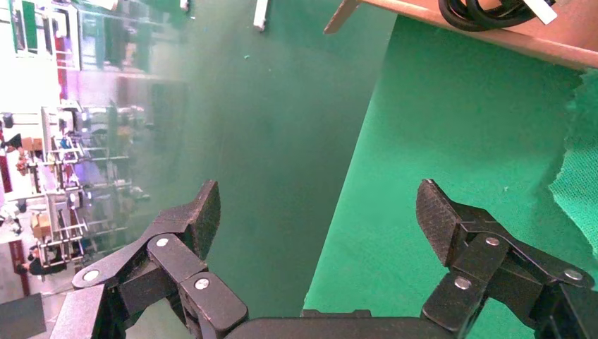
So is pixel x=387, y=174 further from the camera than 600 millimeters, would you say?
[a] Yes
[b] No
[b]
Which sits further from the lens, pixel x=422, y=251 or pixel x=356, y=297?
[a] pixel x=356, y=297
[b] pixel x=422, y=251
[a]
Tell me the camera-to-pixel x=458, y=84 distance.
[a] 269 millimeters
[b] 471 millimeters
[a]
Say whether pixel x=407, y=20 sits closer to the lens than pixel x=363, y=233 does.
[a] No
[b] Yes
[b]
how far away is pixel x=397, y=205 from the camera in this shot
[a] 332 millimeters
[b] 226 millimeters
[a]
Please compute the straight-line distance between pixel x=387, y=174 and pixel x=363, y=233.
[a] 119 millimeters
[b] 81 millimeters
[b]
